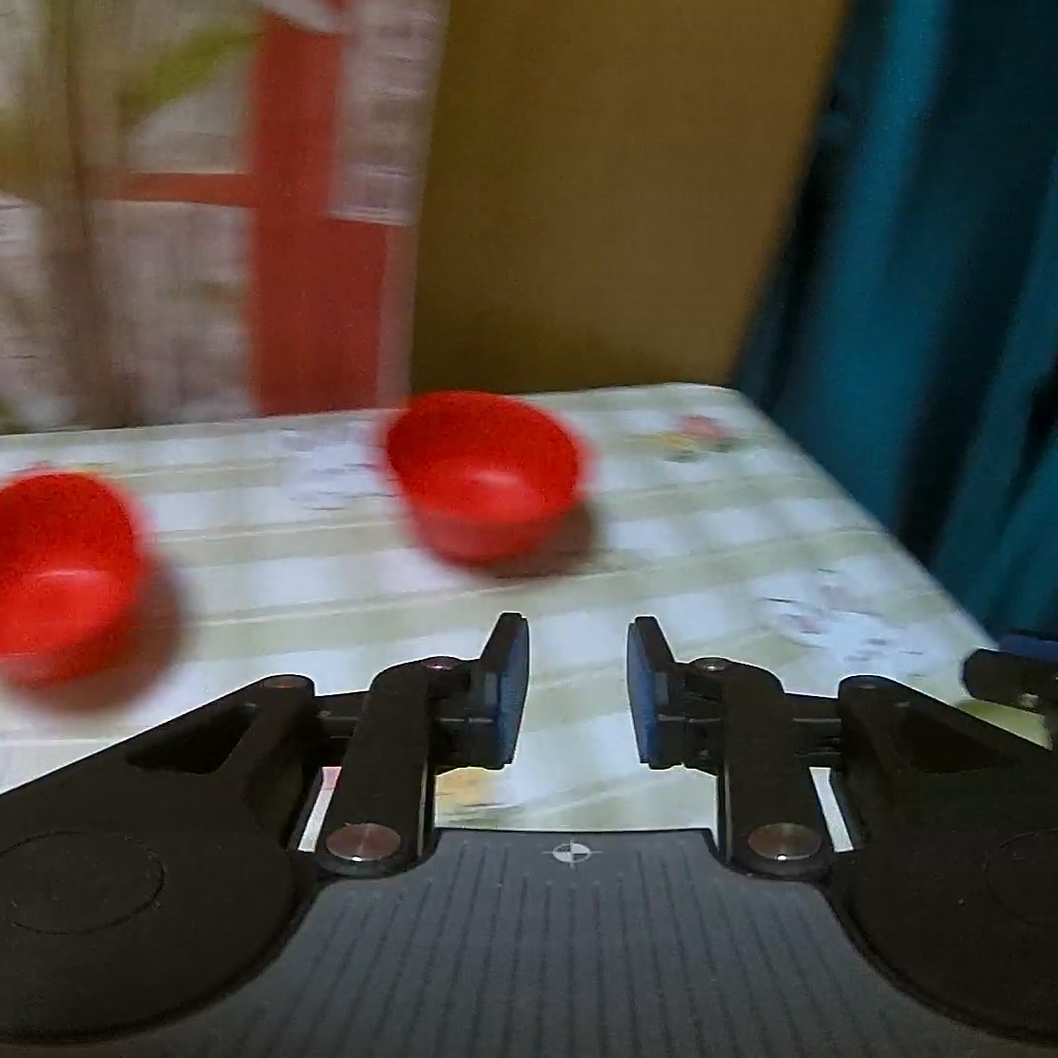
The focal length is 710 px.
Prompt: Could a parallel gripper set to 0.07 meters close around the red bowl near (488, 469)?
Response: no

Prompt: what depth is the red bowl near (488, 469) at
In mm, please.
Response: approximately 437 millimeters

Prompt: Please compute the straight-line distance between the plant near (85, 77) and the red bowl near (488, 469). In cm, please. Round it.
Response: approximately 36 centimeters

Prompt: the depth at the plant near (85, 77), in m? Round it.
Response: approximately 0.30 meters

